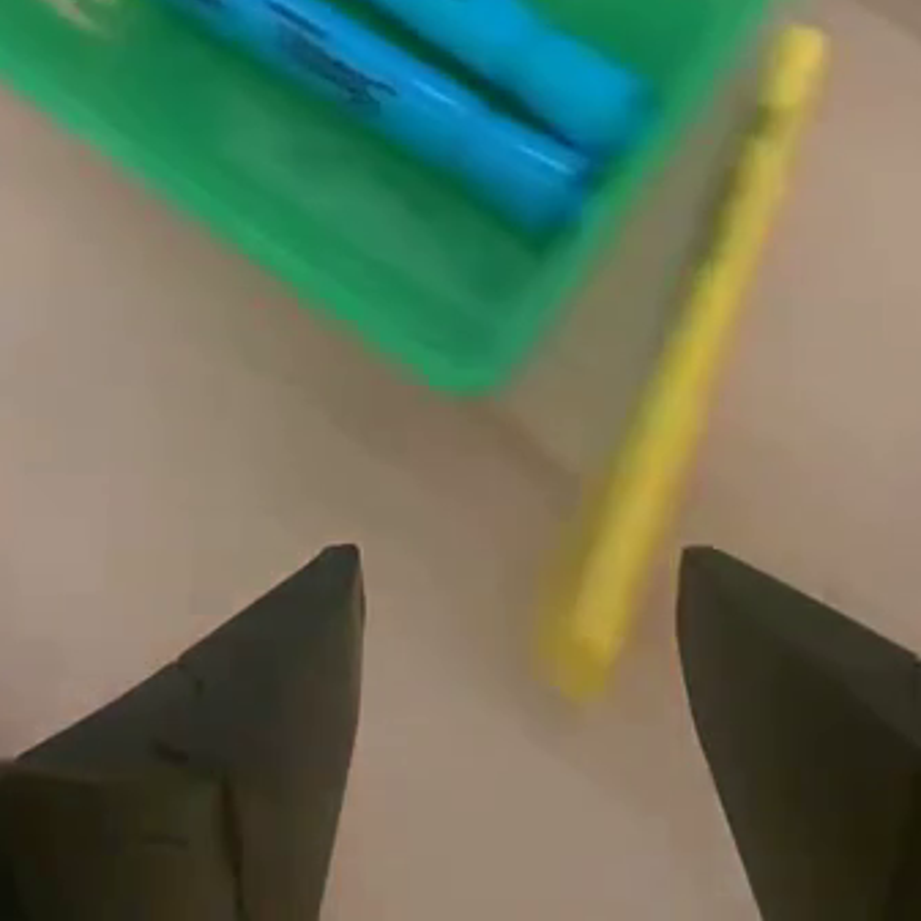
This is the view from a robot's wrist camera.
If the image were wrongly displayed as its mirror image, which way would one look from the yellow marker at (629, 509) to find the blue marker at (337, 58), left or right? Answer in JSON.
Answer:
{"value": "right"}
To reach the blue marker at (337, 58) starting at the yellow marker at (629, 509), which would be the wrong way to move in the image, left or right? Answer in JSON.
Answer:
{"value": "right"}
